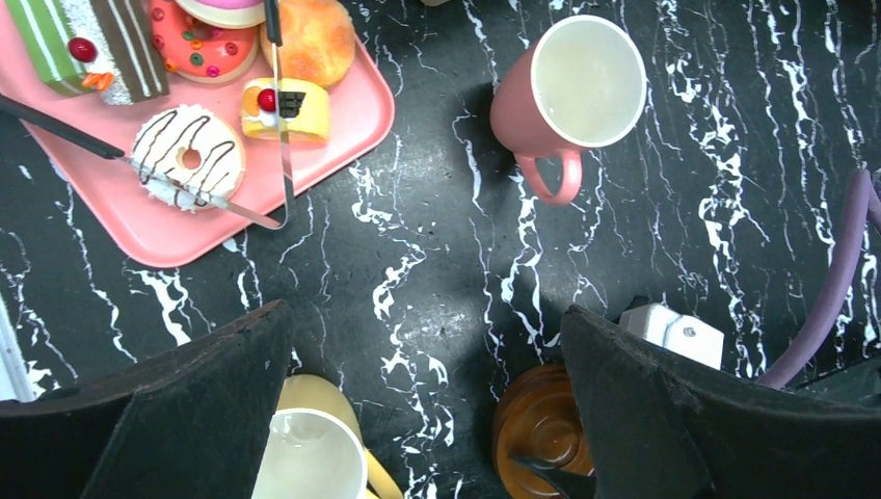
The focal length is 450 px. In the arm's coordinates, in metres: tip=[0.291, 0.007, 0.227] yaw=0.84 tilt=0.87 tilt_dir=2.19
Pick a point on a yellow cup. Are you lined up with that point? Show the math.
Yellow cup: pixel (312, 452)
Going straight down, the gripper lands at: (362, 267)
Offset right in the image ≈ -0.039 m
Offset up in the image ≈ -0.101 m
Image right, in the arm's axes = (cos(yaw), sin(yaw)) = (cos(0.84), sin(0.84)) = (0.667, 0.745)
Image up, in the arm's axes = (-sin(yaw), cos(yaw)) = (-0.745, 0.667)
Move = offset right * image right + offset up * image up = -0.039 * (0.667, 0.745) + (-0.101) * (-0.745, 0.667) = (0.049, -0.096) m
Goal = tip + move = (0.291, 0.007) + (0.049, -0.096) = (0.340, -0.089) m
Length of the move = sqrt(0.049^2 + (-0.096)^2) = 0.108 m
Lined up (within 0.02 m)? 0.108 >= 0.02, so no
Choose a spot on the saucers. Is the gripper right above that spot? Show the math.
Saucers: pixel (540, 426)
Going straight down, the gripper lands at: (362, 267)
Offset right in the image ≈ 0.137 m
Offset up in the image ≈ -0.128 m
Image right, in the arm's axes = (cos(yaw), sin(yaw)) = (cos(0.84), sin(0.84)) = (0.667, 0.745)
Image up, in the arm's axes = (-sin(yaw), cos(yaw)) = (-0.745, 0.667)
Move = offset right * image right + offset up * image up = 0.137 * (0.667, 0.745) + (-0.128) * (-0.745, 0.667) = (0.187, 0.017) m
Goal = tip + move = (0.291, 0.007) + (0.187, 0.017) = (0.478, 0.024) m
Length of the move = sqrt(0.187^2 + 0.017^2) = 0.188 m
Lined up (within 0.02 m)? 0.188 >= 0.02, so no
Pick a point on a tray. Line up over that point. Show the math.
Tray: pixel (343, 125)
Going straight down, the gripper lands at: (362, 267)
Offset right in the image ≈ -0.015 m
Offset up in the image ≈ 0.109 m
Image right, in the arm's axes = (cos(yaw), sin(yaw)) = (cos(0.84), sin(0.84)) = (0.667, 0.745)
Image up, in the arm's axes = (-sin(yaw), cos(yaw)) = (-0.745, 0.667)
Move = offset right * image right + offset up * image up = -0.015 * (0.667, 0.745) + 0.109 * (-0.745, 0.667) = (-0.091, 0.062) m
Goal = tip + move = (0.291, 0.007) + (-0.091, 0.062) = (0.200, 0.069) m
Length of the move = sqrt((-0.091)^2 + 0.062^2) = 0.110 m
Lined up before the move (within 0.02 m)? 0.110 >= 0.02, so no
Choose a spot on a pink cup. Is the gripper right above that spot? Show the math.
Pink cup: pixel (571, 88)
Going straight down, the gripper lands at: (362, 267)
Offset right in the image ≈ 0.139 m
Offset up in the image ≈ 0.127 m
Image right, in the arm's axes = (cos(yaw), sin(yaw)) = (cos(0.84), sin(0.84)) = (0.667, 0.745)
Image up, in the arm's axes = (-sin(yaw), cos(yaw)) = (-0.745, 0.667)
Move = offset right * image right + offset up * image up = 0.139 * (0.667, 0.745) + 0.127 * (-0.745, 0.667) = (-0.002, 0.188) m
Goal = tip + move = (0.291, 0.007) + (-0.002, 0.188) = (0.289, 0.195) m
Length of the move = sqrt((-0.002)^2 + 0.188^2) = 0.188 m
Lined up (within 0.02 m)? 0.188 >= 0.02, so no
